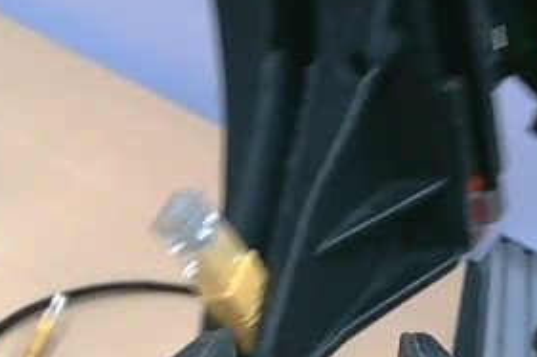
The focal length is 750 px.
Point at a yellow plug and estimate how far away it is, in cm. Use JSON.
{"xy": [228, 272], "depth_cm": 15.9}
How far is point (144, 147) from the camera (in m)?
0.685
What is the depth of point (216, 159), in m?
0.728
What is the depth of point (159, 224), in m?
0.152
